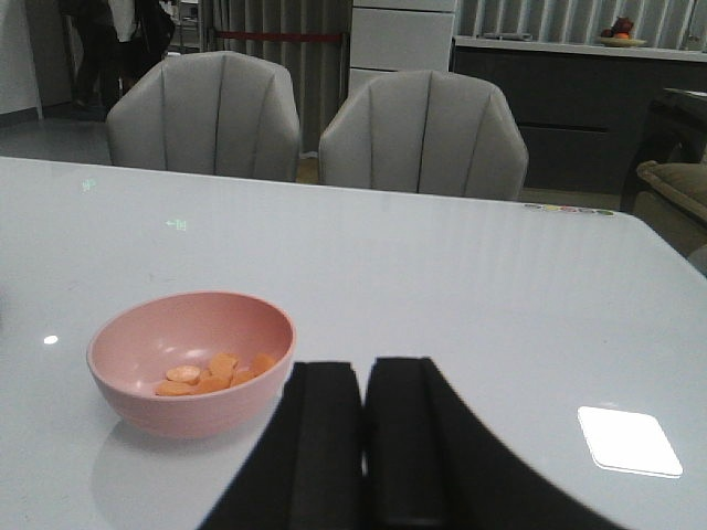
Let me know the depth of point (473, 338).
About 49.7 centimetres
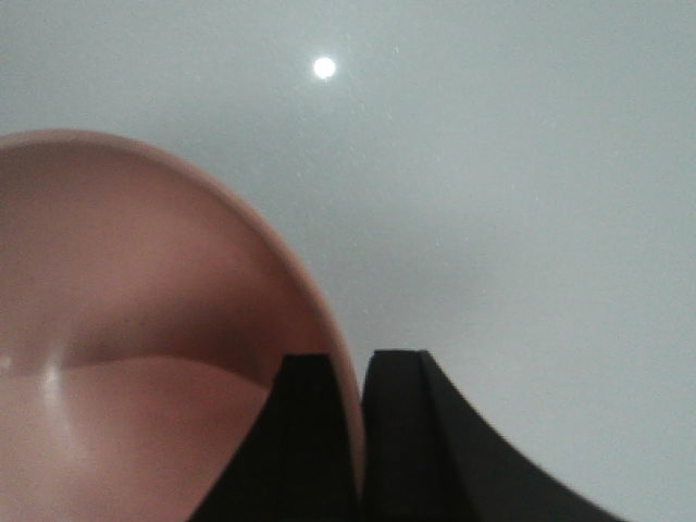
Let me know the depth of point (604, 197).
About 26.5 centimetres
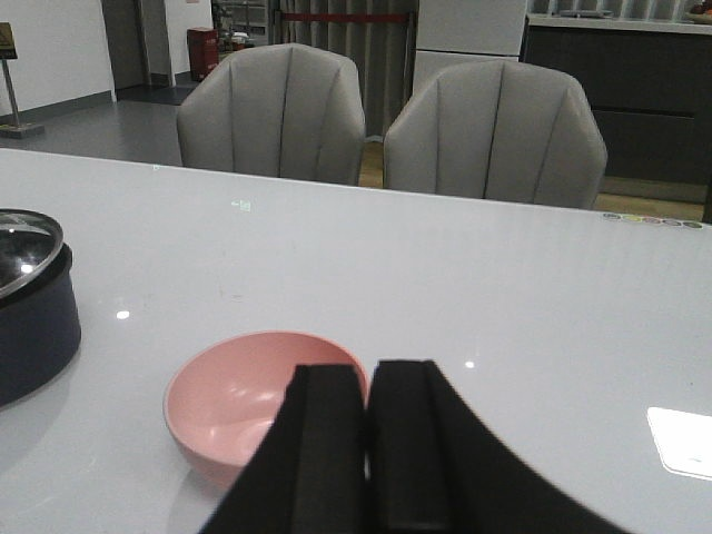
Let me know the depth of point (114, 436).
About 40.5 centimetres
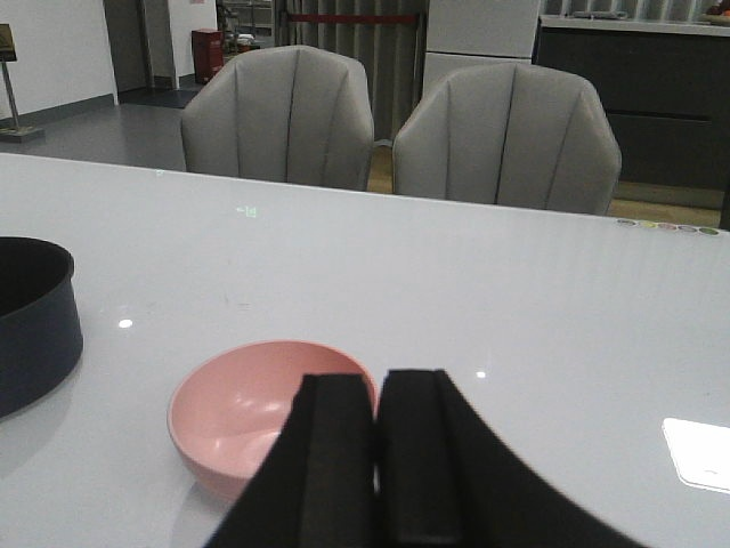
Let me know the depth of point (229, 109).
About 135.6 centimetres
